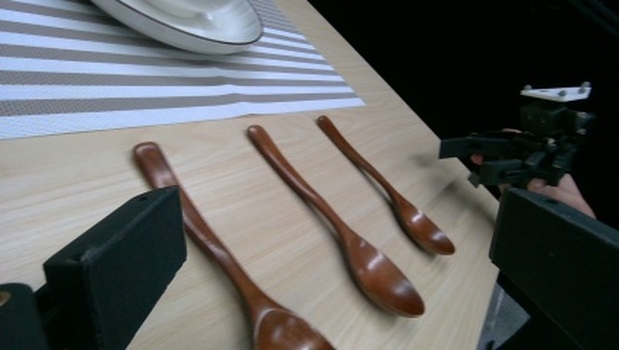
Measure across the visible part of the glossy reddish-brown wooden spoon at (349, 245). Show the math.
Real span ≈ 17.7 cm
Endpoints: (248, 129), (412, 316)
Span in the image = sqrt((412 - 248)^2 + (316 - 129)^2) = 249 px
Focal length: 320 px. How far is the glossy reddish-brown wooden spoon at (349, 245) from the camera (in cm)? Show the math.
Depth = focal length * real span / span in the image = 320 * 17.7 / 249 = 22.7 cm
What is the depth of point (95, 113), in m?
0.186
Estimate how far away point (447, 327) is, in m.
0.241
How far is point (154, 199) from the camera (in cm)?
7.2
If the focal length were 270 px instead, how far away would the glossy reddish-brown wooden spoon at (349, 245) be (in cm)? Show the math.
Depth = focal length * real span / span in the image = 270 * 17.7 / 249 = 19.2 cm
